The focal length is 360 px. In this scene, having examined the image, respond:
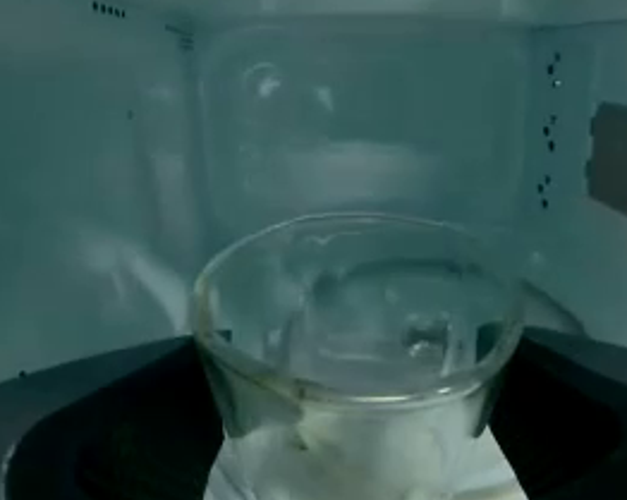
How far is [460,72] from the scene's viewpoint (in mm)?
247

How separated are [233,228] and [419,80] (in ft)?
0.639

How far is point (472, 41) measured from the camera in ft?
0.770

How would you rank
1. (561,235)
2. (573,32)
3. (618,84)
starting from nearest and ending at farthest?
(618,84)
(573,32)
(561,235)

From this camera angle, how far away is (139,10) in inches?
6.09

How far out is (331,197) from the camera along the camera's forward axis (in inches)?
11.61

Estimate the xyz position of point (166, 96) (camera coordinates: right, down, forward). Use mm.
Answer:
(-95, -91, 207)

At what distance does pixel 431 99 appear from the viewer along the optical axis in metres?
0.257

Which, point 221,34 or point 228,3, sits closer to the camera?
point 228,3

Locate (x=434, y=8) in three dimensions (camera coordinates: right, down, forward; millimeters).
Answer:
(80, -160, 196)

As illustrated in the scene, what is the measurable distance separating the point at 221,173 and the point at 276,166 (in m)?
0.044

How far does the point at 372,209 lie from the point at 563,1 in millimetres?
215

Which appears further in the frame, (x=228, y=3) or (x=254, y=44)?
(x=254, y=44)

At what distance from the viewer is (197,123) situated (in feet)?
0.836

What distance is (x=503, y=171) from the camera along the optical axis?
0.286 m

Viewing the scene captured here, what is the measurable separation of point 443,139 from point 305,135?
0.115m

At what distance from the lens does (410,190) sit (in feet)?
0.961

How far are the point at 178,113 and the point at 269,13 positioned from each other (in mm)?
93

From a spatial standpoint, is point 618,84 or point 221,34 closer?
point 618,84

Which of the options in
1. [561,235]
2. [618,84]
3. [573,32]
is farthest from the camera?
[561,235]

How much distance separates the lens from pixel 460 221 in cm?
30.6

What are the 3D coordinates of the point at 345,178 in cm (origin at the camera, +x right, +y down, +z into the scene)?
(2.6, -5.8, 28.8)

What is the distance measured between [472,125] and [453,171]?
42mm
